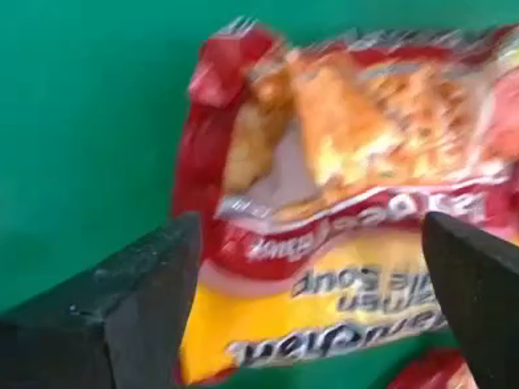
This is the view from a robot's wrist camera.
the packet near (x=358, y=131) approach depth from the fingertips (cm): 0.7
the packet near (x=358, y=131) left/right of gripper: right
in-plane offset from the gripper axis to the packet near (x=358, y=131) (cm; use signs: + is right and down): 1.1, -2.4
